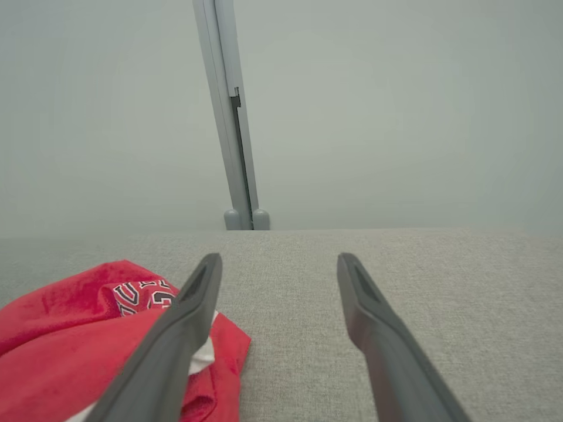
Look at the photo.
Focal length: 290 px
What distance separates the point at 132,375 from the camera (centimetres)? Roughly is fine. Say it as you would aloud. Answer: six centimetres
What's the distance from my viewpoint to the point at 280,214 (centimetres)? Roughly is fine. Say it as you would aloud. Answer: sixty-nine centimetres
Which is the more distant of the point at 315,341 and the point at 550,196? Answer: the point at 550,196
what depth is the point at 538,275 at
(Unit: centimetres) Roughly is fine. Say it as you would aloud. Answer: twenty-six centimetres
